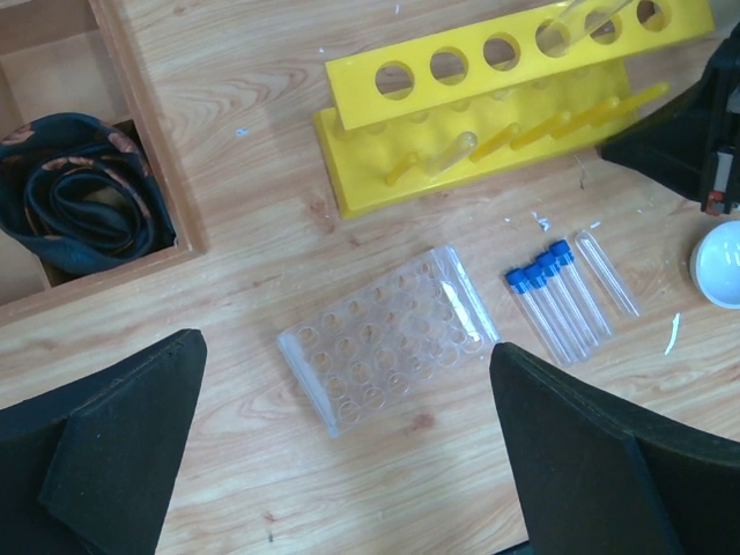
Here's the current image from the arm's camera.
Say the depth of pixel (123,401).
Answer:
3.8 inches
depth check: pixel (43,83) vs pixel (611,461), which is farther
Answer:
pixel (43,83)
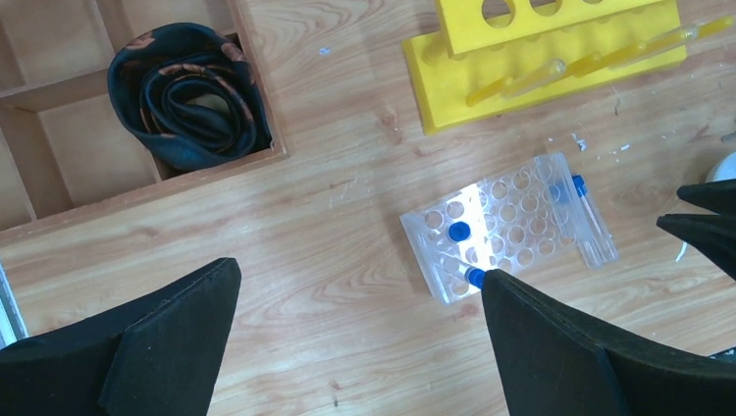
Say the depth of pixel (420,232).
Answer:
13.5 inches
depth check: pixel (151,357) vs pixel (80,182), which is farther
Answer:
pixel (80,182)
